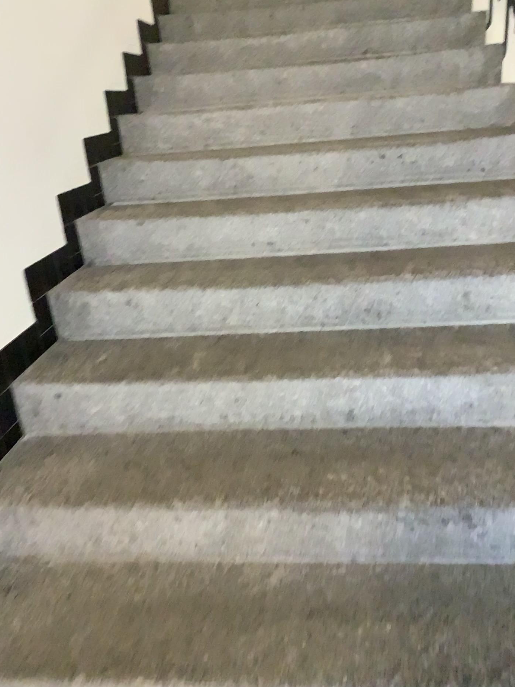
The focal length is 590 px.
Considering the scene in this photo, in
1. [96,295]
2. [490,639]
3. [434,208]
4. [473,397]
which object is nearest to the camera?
[490,639]

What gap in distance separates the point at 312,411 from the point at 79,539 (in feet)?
2.06

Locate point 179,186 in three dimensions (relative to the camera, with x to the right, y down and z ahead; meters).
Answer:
(-0.29, -0.58, 2.19)

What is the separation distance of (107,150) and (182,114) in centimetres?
41

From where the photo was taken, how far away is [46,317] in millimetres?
1740

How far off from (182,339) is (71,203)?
66 cm

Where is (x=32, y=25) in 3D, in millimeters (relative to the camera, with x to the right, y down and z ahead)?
(-652, -921, 1704)

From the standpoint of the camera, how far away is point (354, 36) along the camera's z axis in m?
2.83

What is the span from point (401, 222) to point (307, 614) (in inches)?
48.7

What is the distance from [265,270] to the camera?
179 cm

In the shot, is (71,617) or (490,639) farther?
(71,617)

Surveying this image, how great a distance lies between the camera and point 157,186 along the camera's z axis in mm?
2209

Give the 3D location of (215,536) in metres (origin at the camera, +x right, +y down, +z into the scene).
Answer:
(-0.09, 0.43, 1.33)

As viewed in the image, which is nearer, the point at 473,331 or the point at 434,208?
the point at 473,331

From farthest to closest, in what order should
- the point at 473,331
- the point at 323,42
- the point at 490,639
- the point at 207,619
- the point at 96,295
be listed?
the point at 323,42, the point at 96,295, the point at 473,331, the point at 207,619, the point at 490,639

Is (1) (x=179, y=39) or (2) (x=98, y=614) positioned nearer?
(2) (x=98, y=614)

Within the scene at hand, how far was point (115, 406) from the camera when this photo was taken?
155 centimetres

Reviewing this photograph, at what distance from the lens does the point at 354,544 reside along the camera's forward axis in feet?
4.22

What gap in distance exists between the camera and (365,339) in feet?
5.22

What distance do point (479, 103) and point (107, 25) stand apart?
1.50 meters

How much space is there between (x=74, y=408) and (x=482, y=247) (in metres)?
1.31

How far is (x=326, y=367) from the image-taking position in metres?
1.51

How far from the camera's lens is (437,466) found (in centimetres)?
130
